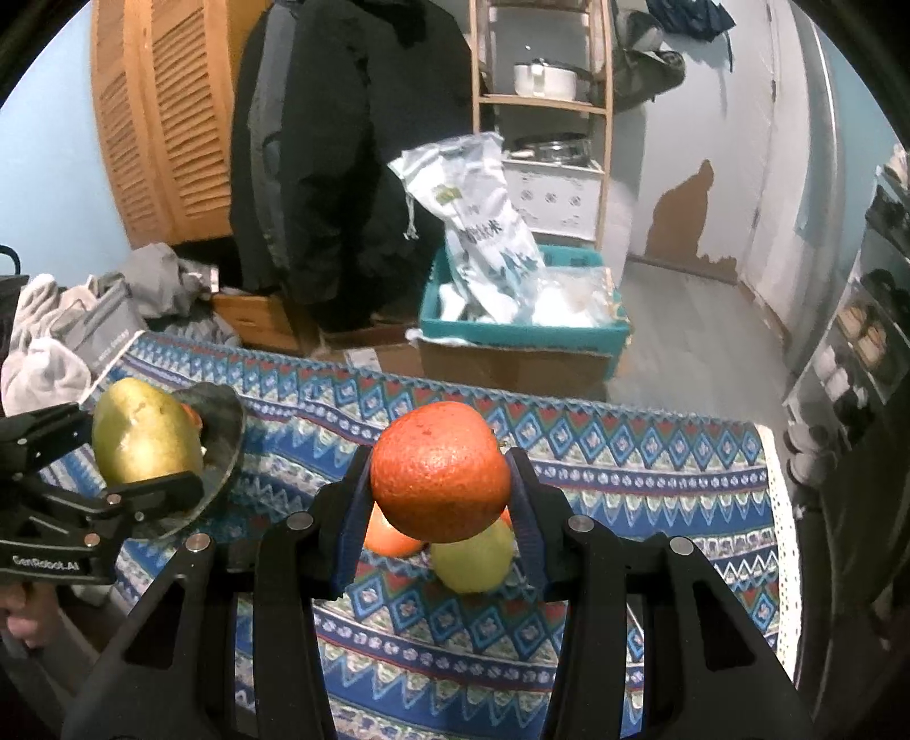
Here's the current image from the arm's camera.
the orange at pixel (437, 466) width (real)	1.5 inches
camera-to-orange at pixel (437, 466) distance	3.5 inches
